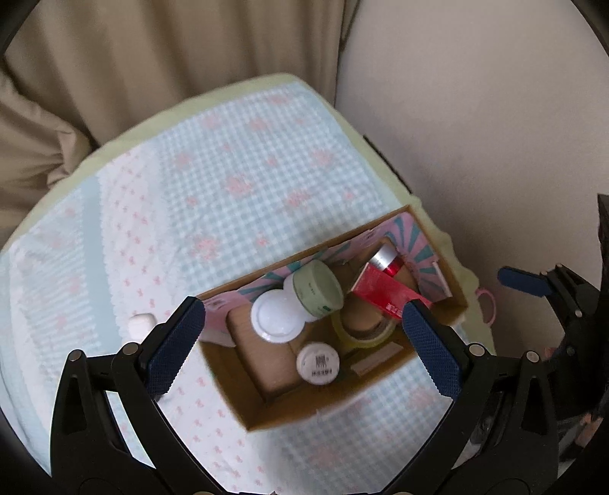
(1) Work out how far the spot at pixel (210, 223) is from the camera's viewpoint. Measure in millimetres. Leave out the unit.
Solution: 376
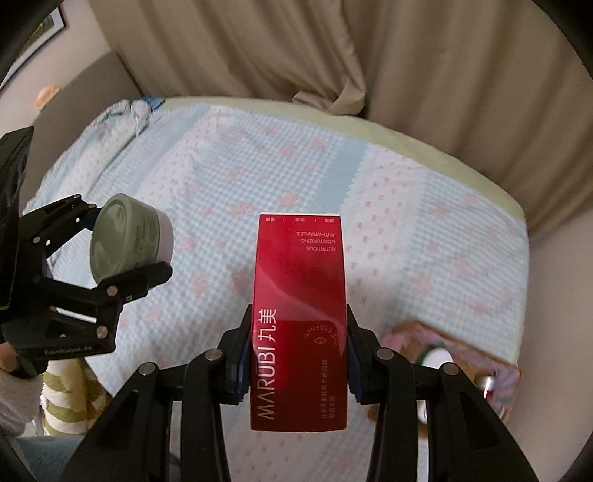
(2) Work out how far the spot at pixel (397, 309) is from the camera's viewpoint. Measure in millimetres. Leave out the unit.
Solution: 382
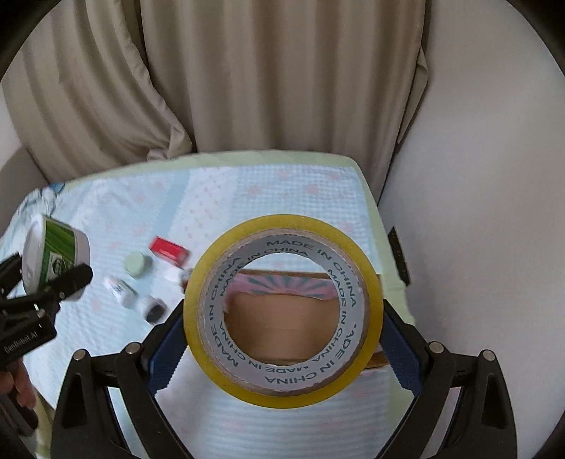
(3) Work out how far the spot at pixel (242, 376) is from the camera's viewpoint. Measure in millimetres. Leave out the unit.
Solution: 81
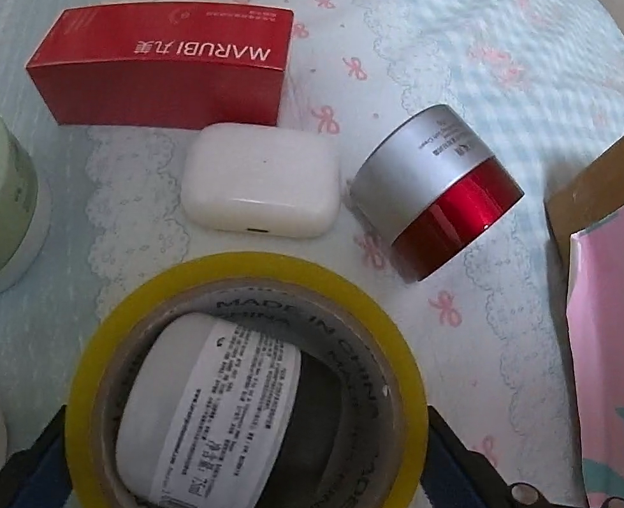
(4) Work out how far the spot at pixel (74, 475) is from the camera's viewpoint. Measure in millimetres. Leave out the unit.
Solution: 71
